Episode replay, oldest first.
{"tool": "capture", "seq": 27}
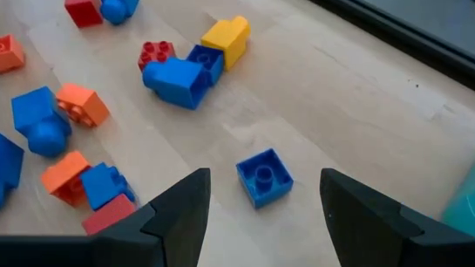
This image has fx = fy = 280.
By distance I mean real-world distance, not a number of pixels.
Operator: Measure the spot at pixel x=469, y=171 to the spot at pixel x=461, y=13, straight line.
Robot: around 193.0 cm
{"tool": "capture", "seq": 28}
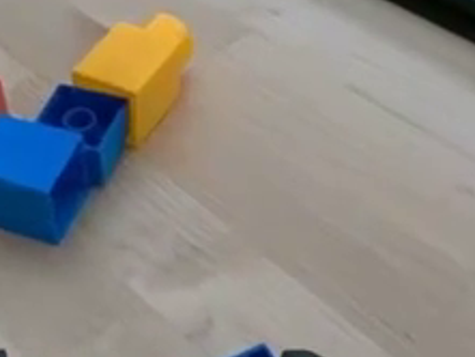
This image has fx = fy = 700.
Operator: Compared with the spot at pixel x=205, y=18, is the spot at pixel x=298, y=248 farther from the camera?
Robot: no
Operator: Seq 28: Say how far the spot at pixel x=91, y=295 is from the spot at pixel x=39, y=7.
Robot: around 18.3 cm
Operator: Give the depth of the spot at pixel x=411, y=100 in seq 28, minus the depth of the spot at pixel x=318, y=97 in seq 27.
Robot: 5.7 cm
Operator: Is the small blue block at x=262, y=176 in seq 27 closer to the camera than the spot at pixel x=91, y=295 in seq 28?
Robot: yes
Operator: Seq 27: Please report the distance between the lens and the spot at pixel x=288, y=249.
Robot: around 20.1 cm
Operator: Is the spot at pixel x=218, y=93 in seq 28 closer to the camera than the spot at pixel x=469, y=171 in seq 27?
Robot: no
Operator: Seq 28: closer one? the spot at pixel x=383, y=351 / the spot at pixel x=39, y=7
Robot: the spot at pixel x=383, y=351
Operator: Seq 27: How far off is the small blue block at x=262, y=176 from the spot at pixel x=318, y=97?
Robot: around 10.9 cm
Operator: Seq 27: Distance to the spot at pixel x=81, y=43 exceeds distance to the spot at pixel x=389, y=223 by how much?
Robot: around 27.1 cm
